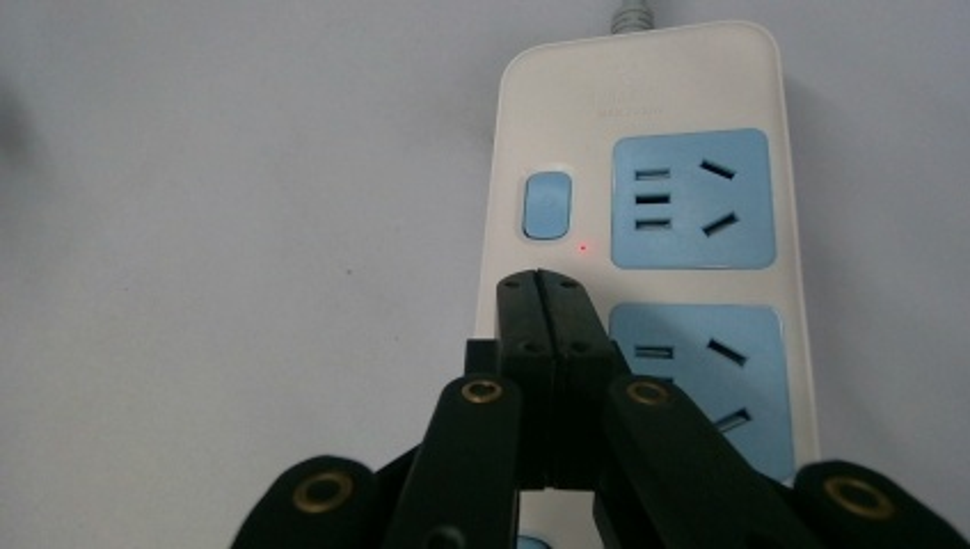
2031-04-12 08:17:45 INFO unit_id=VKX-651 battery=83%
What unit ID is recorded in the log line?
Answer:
VKX-651
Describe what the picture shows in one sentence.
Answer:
A closed black robotic gripper is held over a white power strip with light blue socket panels, which lies on a plain pale surface.
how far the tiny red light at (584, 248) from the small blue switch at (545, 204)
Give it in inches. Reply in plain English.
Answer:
Around 0.6 inches, point to point.
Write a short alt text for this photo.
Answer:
Black gripper over a power strip
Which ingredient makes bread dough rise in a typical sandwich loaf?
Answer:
Yeast
